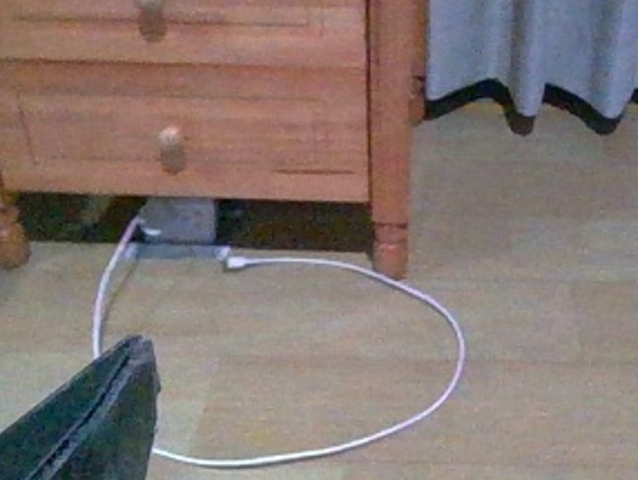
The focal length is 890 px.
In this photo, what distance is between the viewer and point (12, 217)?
3.234 ft

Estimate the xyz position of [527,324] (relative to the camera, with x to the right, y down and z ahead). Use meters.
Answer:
(0.219, 0.089, 0.920)

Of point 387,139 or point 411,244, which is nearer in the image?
point 387,139

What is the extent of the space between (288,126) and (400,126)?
10.7 centimetres

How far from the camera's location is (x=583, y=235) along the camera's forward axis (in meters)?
1.036

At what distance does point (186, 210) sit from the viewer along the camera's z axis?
104.8 cm

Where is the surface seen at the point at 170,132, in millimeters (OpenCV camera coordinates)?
(-140, -104, 872)

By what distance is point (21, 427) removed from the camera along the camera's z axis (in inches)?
3.53

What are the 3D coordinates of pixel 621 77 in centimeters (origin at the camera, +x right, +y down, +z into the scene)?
(39.2, -21.1, 110.3)

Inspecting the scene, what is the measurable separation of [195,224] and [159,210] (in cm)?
4.3

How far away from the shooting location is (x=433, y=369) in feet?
2.876

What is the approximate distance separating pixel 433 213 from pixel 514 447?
0.374 m

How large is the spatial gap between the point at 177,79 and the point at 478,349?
39.6cm

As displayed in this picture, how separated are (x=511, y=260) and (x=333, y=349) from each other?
0.245 m

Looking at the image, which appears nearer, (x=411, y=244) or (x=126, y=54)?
(x=126, y=54)

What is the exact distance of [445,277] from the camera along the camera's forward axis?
3.260 ft

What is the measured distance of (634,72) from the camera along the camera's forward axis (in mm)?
1118

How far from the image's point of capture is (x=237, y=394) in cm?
86.6

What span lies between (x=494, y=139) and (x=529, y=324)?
385 millimetres

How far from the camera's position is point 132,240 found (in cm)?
107.6

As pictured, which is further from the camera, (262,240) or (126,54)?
(262,240)
